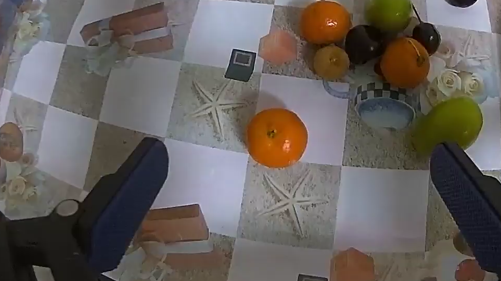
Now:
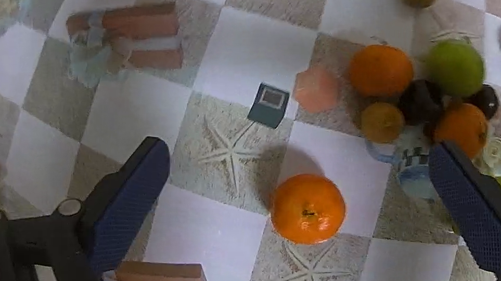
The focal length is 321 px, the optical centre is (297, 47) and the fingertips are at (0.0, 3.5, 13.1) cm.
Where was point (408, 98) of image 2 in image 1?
[349, 40]
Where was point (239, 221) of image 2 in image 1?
[226, 160]
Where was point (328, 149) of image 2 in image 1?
[291, 92]
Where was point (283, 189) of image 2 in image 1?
[253, 121]
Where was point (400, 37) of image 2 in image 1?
out of view
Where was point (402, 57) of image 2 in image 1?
[339, 8]
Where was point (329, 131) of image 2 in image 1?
[290, 78]
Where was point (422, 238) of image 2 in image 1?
[390, 164]
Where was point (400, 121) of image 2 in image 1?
[345, 58]
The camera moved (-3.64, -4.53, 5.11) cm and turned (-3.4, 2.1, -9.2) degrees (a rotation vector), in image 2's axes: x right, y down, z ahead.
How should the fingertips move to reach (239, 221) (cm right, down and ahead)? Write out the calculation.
In image 1: (226, 160)
Lens distortion: too large to triangulate
Depth by eye: about 17.0 cm
Right of the camera: about -3.5 cm
Down from the camera: about 10.5 cm
Offset = (right, down, depth) - fingertips = (-3.5, 10.5, 17.0) - (0.0, 3.5, 13.1) = (-3.5, 7.0, 3.9) cm
Would closing now pinch that exact spot? no
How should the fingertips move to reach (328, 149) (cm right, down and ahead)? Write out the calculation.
In image 1: (291, 92)
Lens distortion: small
With the camera's turn undone = (291, 92) rotated by (3.4, -2.1, 9.2) degrees = (274, 70)
Shift in y = 70 - 149 = -79 px
Pixels from centre = 70 - 47 = 23 px
Depth = (focal length * move down - pixels from centre * move ahead) / shift = (321 * (-4.53) - 23 * 5.11) / (-79) = (-1454.13 - 117.53) / (-79) = -1571.66 / (-79) = 19.9 cm
Right of the camera: about 2.0 cm
Down from the camera: about 6.6 cm
Offset = (right, down, depth) - fingertips = (2.0, 6.6, 19.9) - (0.0, 3.5, 13.1) = (2.0, 3.1, 6.8) cm
Would closing now pinch that exact spot? no
